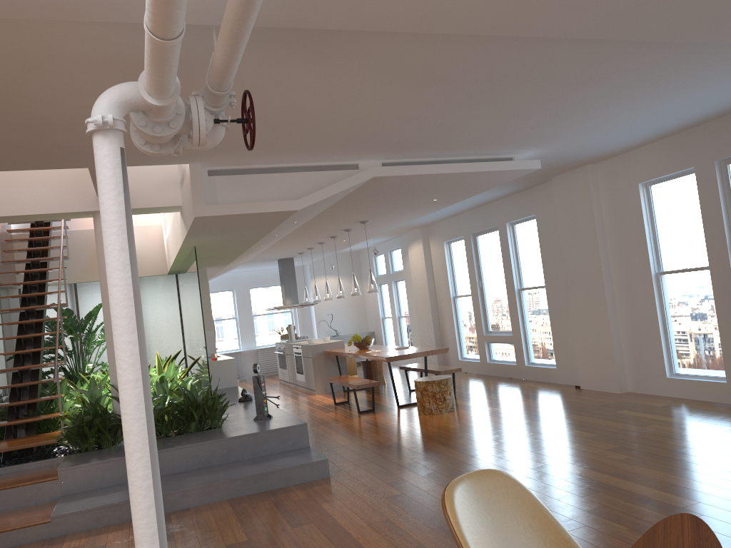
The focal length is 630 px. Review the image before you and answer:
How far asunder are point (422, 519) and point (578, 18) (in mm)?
3004

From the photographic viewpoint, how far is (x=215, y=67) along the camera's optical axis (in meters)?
2.53

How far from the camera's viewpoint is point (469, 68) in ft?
12.4

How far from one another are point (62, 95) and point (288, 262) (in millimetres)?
9451

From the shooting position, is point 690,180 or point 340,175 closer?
point 340,175

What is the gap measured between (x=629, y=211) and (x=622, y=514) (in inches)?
169

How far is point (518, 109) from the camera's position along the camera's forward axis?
479 centimetres

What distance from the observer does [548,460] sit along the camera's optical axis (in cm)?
495

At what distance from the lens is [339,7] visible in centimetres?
264

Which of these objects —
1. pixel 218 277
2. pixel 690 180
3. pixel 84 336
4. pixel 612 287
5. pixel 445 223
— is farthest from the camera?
pixel 218 277

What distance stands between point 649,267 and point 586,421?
193 cm

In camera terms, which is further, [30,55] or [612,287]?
[612,287]

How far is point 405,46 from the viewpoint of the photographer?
3.33 meters

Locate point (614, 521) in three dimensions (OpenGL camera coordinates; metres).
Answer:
(1.40, -1.39, -3.56)

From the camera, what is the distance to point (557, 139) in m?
5.96

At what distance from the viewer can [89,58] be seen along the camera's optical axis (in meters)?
3.01

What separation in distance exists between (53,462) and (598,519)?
4568 mm

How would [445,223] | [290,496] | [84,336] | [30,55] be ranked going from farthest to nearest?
1. [445,223]
2. [84,336]
3. [290,496]
4. [30,55]

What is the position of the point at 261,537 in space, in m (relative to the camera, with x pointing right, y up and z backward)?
(-0.66, -1.67, -4.01)

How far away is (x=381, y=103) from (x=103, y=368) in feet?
21.7

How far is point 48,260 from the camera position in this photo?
832 cm

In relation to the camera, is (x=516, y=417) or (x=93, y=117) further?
(x=516, y=417)

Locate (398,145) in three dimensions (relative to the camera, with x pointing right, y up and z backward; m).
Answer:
(0.29, 1.10, -5.45)
